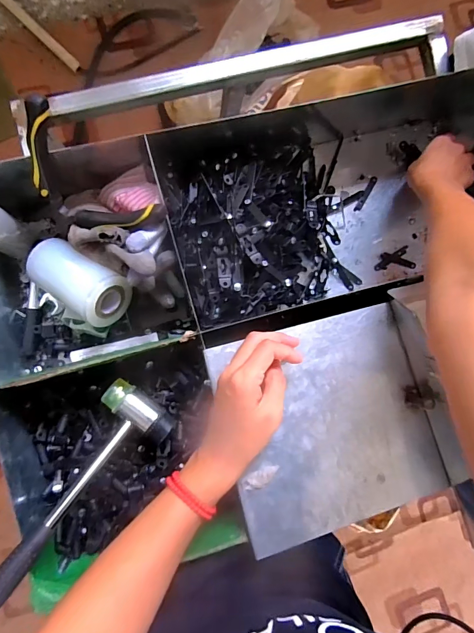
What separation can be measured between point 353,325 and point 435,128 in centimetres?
33.7

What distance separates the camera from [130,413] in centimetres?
39.9

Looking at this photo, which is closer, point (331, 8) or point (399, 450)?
point (399, 450)

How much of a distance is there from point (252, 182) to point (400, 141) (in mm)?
237

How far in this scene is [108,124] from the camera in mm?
1250

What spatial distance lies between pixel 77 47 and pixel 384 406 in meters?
1.407

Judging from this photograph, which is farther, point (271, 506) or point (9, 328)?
point (9, 328)

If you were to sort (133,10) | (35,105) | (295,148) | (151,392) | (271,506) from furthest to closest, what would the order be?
(133,10)
(295,148)
(151,392)
(271,506)
(35,105)

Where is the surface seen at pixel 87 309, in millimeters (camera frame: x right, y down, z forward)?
(-148, -7, 383)

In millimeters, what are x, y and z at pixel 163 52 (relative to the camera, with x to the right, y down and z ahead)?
(-247, -891, 1306)

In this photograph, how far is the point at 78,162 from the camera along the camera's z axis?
0.436m

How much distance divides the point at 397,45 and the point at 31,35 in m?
1.179

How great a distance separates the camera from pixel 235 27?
0.938 metres

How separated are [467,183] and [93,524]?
56.5 cm

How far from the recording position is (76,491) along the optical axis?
1.189 feet

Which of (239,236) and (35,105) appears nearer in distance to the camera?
(35,105)

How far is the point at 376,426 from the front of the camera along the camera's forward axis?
1.263 ft

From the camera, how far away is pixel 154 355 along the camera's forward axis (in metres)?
0.412

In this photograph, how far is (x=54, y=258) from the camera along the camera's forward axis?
0.412 m

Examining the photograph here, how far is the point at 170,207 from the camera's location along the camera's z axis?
0.427m

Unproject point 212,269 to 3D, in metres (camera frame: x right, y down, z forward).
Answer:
(-0.026, -0.049, 0.402)

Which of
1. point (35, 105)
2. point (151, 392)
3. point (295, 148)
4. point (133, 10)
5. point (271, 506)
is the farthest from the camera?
point (133, 10)

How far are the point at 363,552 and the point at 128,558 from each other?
4.143ft
